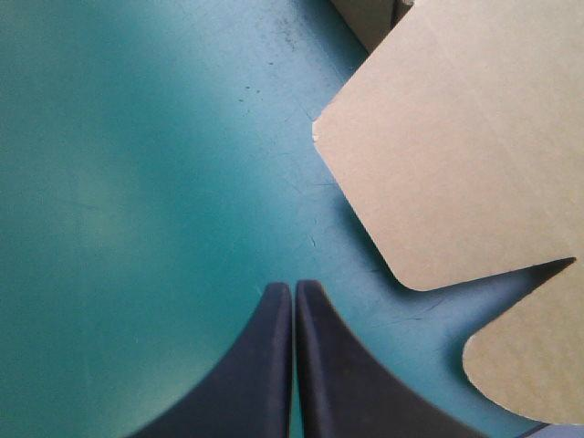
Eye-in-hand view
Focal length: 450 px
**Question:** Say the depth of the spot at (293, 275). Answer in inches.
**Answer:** It's 13.2 inches away.

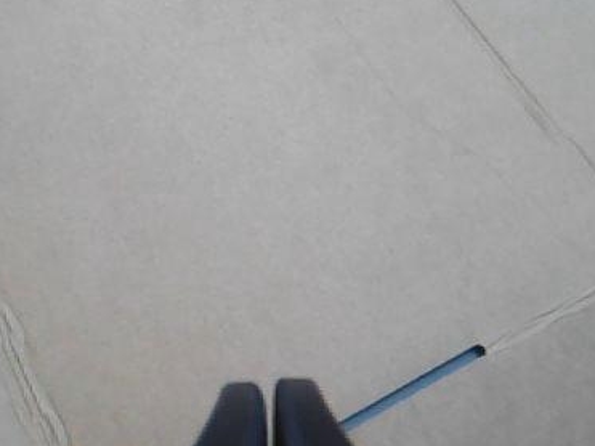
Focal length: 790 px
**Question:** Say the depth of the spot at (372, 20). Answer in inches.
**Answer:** It's 10.9 inches away.

